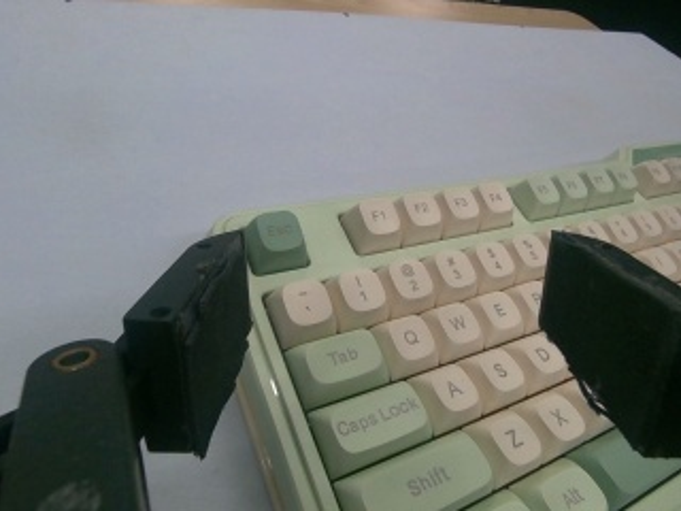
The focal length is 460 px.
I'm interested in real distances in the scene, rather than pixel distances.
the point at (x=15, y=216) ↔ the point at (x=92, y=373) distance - 14.5 centimeters.
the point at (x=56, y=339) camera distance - 14.9 centimeters.
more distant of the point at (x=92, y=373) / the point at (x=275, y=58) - The point at (x=275, y=58).
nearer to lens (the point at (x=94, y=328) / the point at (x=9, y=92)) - The point at (x=94, y=328).
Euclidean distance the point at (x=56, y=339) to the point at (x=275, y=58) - 22.2 centimeters.
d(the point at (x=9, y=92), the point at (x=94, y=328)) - 14.2 centimeters.
